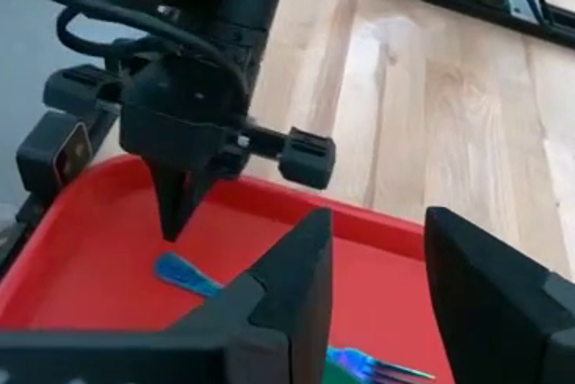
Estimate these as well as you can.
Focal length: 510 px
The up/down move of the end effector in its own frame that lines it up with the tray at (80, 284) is 0.149 m down.
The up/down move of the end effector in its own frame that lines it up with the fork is 0.216 m down.
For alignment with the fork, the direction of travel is right.
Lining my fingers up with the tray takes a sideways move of 0.173 m to the left.
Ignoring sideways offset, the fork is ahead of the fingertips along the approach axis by 0.164 m.
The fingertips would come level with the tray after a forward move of 0.180 m.
